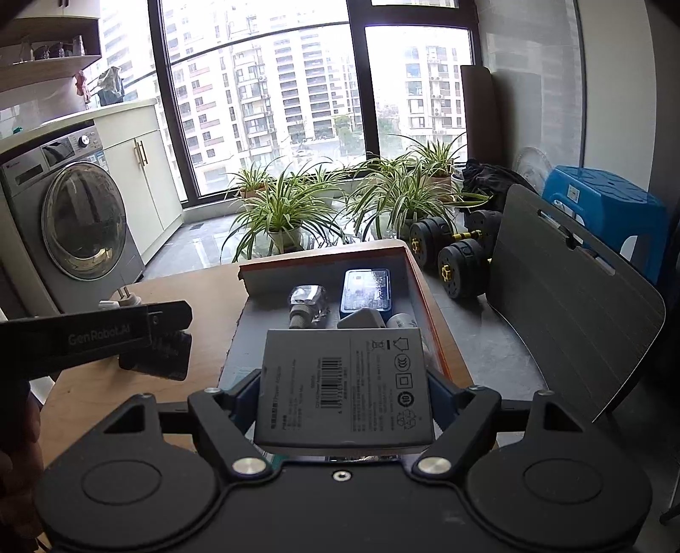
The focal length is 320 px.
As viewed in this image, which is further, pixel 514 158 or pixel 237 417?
pixel 514 158

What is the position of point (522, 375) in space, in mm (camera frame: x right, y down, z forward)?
(452, 193, 686)

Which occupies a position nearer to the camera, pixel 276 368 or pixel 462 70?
pixel 276 368

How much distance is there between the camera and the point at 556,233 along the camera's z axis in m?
0.583

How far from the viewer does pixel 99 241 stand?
3.334 feet

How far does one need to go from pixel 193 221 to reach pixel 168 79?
3.242 ft

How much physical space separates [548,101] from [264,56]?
4.930 ft

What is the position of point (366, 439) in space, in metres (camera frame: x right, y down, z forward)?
(0.008, 0.050, 0.104)

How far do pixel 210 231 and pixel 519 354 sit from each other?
1664 mm

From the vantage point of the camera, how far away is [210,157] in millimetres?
1744

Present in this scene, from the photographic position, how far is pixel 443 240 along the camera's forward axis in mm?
1021

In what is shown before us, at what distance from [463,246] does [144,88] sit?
81.77 inches

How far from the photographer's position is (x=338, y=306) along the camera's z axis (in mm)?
390

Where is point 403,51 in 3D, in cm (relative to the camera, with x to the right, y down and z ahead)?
(35.3, -141.5, 138.6)

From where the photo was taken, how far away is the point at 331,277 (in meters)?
0.417

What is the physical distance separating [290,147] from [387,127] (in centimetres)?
59.0

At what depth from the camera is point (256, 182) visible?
62.34 inches

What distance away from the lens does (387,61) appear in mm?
1427

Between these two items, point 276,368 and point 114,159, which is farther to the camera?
point 114,159

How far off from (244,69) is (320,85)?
1.527 feet

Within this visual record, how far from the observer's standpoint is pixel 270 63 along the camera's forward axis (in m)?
1.418

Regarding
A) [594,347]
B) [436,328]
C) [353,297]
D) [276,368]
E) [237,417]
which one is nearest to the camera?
[237,417]

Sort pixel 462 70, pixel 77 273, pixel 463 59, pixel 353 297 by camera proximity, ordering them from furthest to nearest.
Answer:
1. pixel 463 59
2. pixel 462 70
3. pixel 77 273
4. pixel 353 297
